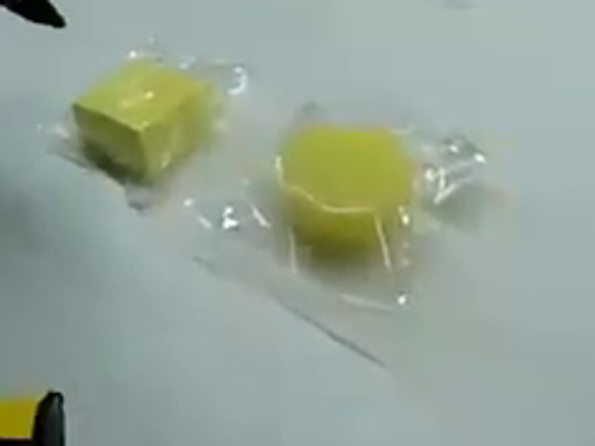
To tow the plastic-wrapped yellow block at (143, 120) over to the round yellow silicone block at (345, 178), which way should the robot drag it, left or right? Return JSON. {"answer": "right"}
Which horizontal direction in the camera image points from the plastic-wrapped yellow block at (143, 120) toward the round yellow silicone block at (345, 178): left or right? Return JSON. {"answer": "right"}
